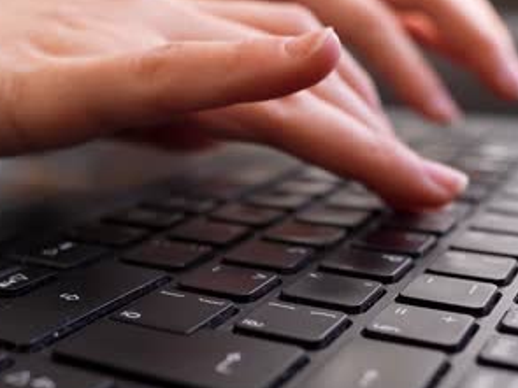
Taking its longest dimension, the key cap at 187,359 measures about 3.3 centimetres.
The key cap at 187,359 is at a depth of 17.7 centimetres.
